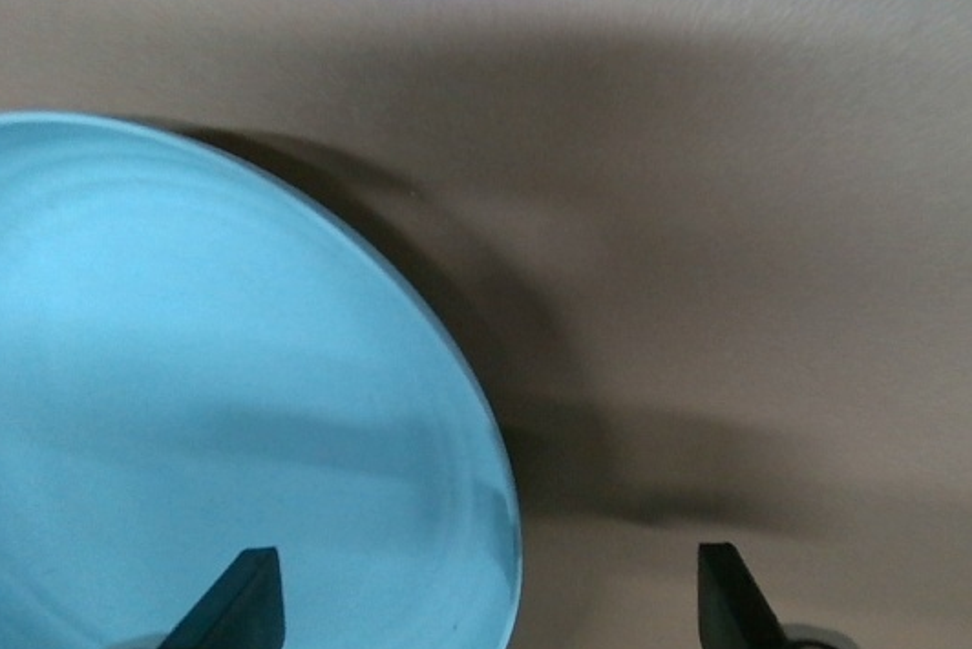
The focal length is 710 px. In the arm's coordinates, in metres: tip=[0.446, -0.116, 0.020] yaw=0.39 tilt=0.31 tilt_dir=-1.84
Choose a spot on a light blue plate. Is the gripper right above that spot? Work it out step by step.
Light blue plate: at (196, 375)
Going straight down, the gripper lands at: (510, 506)
Error right in the image ≈ -0.091 m
Error up in the image ≈ 0.026 m
Image right, in the arm's axes = (cos(yaw), sin(yaw)) = (cos(0.39), sin(0.39)) = (0.925, 0.380)
Image up, in the arm's axes = (-sin(yaw), cos(yaw)) = (-0.380, 0.925)
Move = error right · image right + error up · image up = -0.091 · (0.925, 0.380) + 0.026 · (-0.380, 0.925) = (-0.094, -0.011) m
Target = tip + move = (0.446, -0.116) + (-0.094, -0.011) = (0.352, -0.127) m
Length of the move = √((-0.094)² + (-0.011)²) = 0.095 m
Lined up (within 0.02 m)? 0.095 ≥ 0.02, so no
